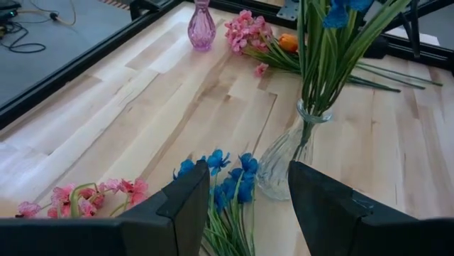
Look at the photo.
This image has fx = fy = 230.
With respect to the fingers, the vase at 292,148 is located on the right.
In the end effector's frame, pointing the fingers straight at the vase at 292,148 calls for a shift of 6.2 centimeters right and 5.4 centimeters down.
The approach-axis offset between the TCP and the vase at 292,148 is 14.4 centimeters.
